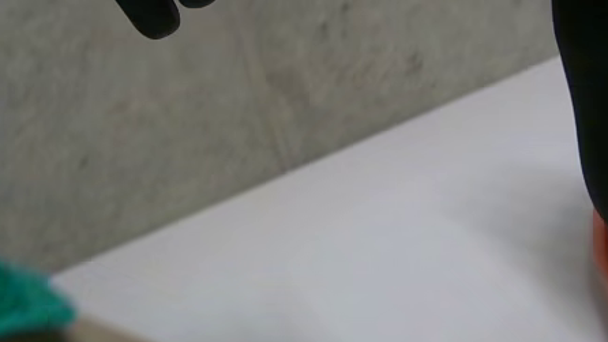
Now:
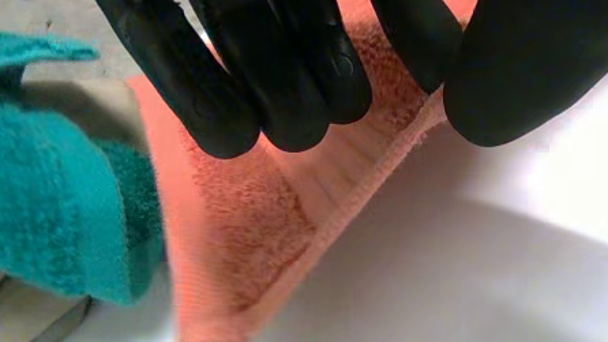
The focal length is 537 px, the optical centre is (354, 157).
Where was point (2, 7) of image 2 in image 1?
[48, 139]
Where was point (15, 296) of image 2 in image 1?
out of view
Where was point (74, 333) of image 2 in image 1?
out of view
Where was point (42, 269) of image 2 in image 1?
out of view
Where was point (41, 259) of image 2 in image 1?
out of view
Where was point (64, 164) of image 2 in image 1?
out of view
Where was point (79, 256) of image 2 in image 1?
out of view
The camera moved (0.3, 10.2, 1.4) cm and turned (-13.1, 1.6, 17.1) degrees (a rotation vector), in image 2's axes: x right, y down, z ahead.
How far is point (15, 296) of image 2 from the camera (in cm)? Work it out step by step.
Same point in image 1: out of view, so can't triangulate
Depth ≈ 21.5 cm
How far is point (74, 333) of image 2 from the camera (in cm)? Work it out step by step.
Same point in image 1: out of view, so can't triangulate
Depth ≈ 23.3 cm
